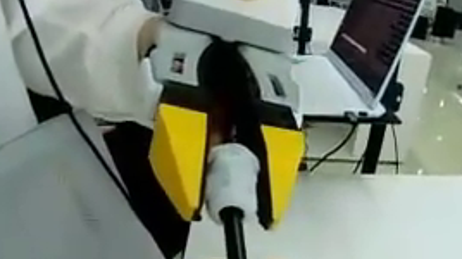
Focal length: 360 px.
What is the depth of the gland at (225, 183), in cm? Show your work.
Real size ≈ 1.8 cm
Edges: (206, 183), (256, 184)
Size in the image = √((256 − 206)² + (184 − 183)²) = 50 px
Distance from the camera = focal length × real size / size in the image = 360 × 1.8 / 50 = 13.0 cm
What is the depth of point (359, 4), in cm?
77.5
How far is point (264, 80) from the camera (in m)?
0.20
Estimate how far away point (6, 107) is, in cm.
26.4
